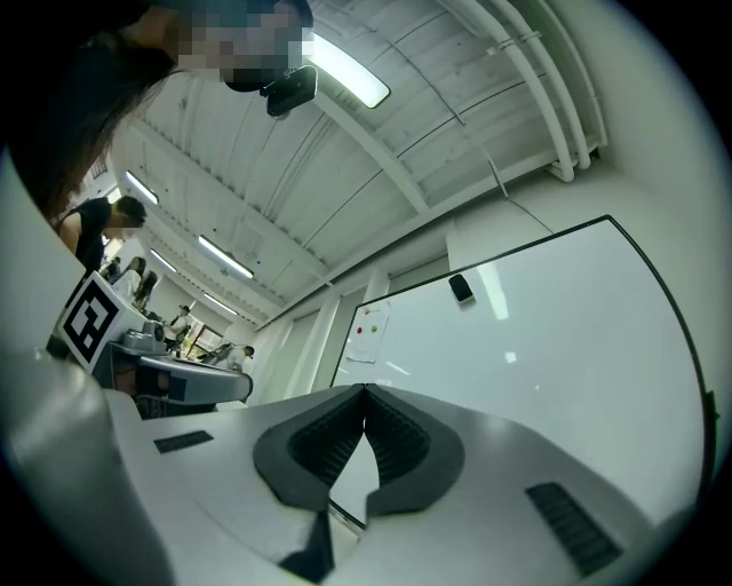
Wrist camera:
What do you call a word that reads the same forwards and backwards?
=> A palindrome.
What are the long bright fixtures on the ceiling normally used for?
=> They are used to light up the room.
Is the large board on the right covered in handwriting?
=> No, the board is mostly blank.
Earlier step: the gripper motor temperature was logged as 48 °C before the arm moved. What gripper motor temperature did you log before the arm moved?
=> The gripper motor temperature was logged as 48 °C.
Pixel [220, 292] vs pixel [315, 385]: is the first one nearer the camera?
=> No
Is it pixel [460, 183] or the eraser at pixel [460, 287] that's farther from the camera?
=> pixel [460, 183]
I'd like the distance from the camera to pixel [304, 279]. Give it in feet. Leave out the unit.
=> 10.0
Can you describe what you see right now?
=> I see a wide-angle view of a bright indoor workspace, with dark gripper fingers in front, a large whiteboard on the right, and several people and some equipment on the left under a white ceiling with long lights.
